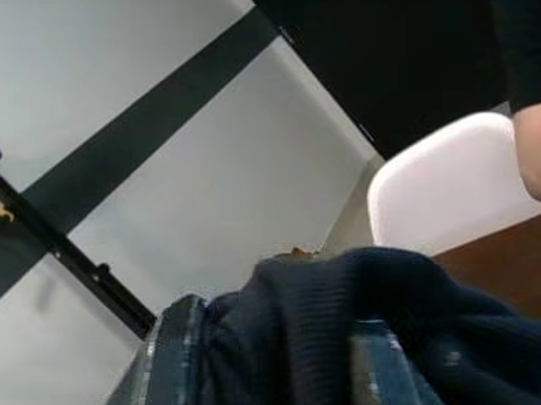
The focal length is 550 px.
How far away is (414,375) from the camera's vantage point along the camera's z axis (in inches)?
3.22

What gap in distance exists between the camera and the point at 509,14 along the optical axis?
76.0cm

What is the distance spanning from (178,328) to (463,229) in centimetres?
82.0

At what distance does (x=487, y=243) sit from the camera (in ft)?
2.61

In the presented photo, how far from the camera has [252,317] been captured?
0.313 feet

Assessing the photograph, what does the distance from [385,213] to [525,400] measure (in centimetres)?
86.4

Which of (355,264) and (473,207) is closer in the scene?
(355,264)

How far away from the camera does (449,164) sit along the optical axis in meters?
0.87

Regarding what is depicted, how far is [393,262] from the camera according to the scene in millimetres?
105

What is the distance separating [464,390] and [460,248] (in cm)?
78.9

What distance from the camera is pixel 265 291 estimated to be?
10.1 centimetres

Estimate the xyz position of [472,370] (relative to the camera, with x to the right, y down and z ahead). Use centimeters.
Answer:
(3.5, 2.9, 9.7)

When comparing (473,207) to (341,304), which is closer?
(341,304)

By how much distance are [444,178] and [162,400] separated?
0.85 meters

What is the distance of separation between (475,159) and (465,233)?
0.11 metres

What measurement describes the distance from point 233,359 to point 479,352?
4.6 centimetres

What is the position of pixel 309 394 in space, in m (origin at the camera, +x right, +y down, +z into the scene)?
(0.006, 0.029, 0.083)

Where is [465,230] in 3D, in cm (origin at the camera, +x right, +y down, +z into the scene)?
(28.9, 4.4, 85.0)

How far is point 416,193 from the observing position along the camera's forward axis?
2.974ft

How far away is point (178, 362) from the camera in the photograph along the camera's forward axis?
82 mm
